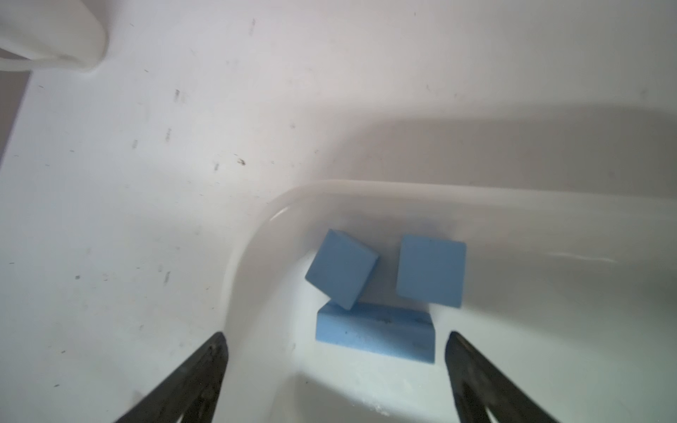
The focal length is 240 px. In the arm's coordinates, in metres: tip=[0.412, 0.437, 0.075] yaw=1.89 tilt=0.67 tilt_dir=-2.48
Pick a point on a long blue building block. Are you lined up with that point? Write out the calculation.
Long blue building block: pixel (382, 329)
Spot straight below the gripper: (352, 323)
Offset right in the image ≈ 0.015 m
Offset up in the image ≈ -0.002 m
Image right, in the arm's axes = (cos(yaw), sin(yaw)) = (cos(1.89), sin(1.89)) = (-0.314, 0.949)
Image up, in the arm's axes = (-sin(yaw), cos(yaw)) = (-0.949, -0.314)
Move = offset right × image right + offset up × image up = 0.015 × (-0.314, 0.949) + (-0.002) × (-0.949, -0.314) = (-0.003, 0.015) m
Goal = tip + move = (0.412, 0.437) + (-0.003, 0.015) = (0.409, 0.452) m
Length of the move = √((-0.003)² + 0.015²) = 0.015 m
Lined up (within 0.02 m)? 0.015 < 0.02, so yes
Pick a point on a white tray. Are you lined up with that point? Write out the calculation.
White tray: pixel (567, 313)
Spot straight below the gripper: (352, 323)
Offset right in the image ≈ 0.108 m
Offset up in the image ≈ 0.005 m
Image right, in the arm's axes = (cos(yaw), sin(yaw)) = (cos(1.89), sin(1.89)) = (-0.314, 0.949)
Image up, in the arm's axes = (-sin(yaw), cos(yaw)) = (-0.949, -0.314)
Move = offset right × image right + offset up × image up = 0.108 × (-0.314, 0.949) + 0.005 × (-0.949, -0.314) = (-0.039, 0.101) m
Goal = tip + move = (0.412, 0.437) + (-0.039, 0.101) = (0.373, 0.538) m
Length of the move = √((-0.039)² + 0.101²) = 0.108 m
Lined up (within 0.02 m)? 0.108 ≥ 0.02, so no
